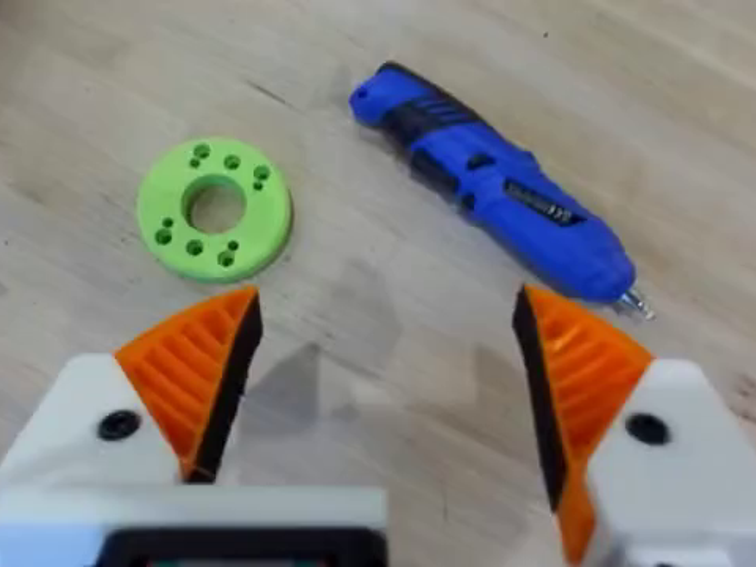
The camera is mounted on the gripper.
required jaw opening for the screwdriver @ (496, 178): 5.1 centimetres
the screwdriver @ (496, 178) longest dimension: 23.5 centimetres
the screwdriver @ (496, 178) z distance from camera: 34.2 centimetres
